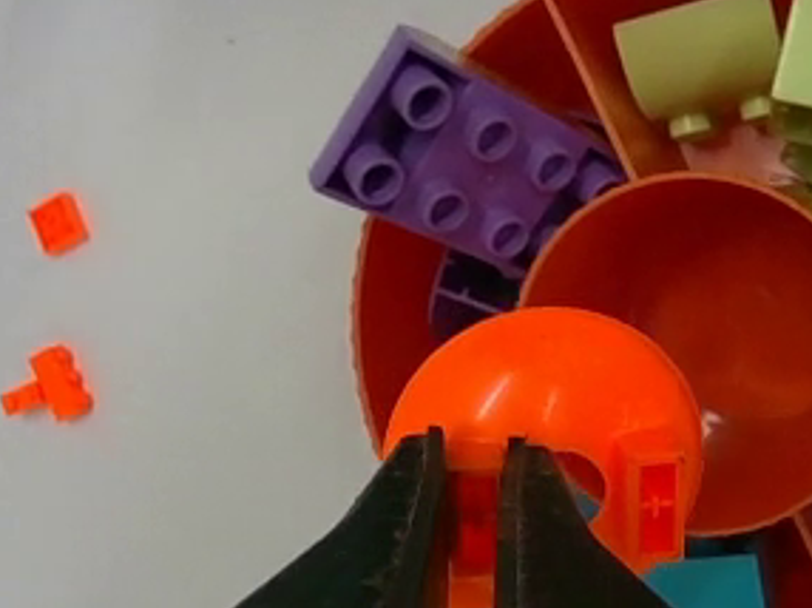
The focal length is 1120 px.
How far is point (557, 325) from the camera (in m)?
0.153
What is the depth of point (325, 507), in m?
0.344
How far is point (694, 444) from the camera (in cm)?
15.6
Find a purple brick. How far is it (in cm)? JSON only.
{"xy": [447, 154], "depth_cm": 20.3}
